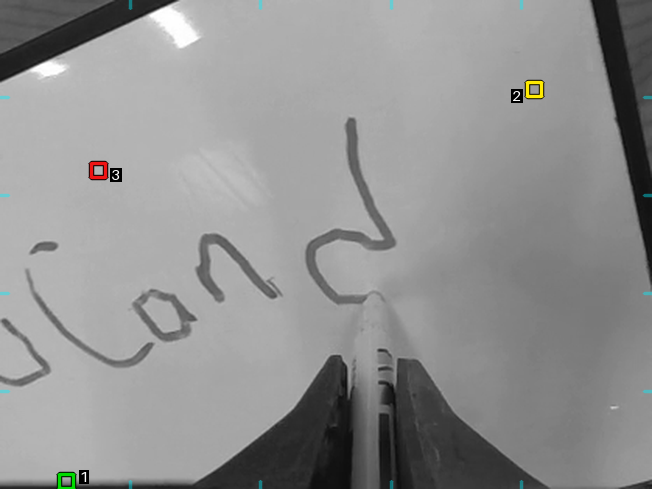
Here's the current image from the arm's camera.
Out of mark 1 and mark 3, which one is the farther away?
mark 1
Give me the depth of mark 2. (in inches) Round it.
approximately 6 inches
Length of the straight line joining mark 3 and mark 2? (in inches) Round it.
approximately 5 inches
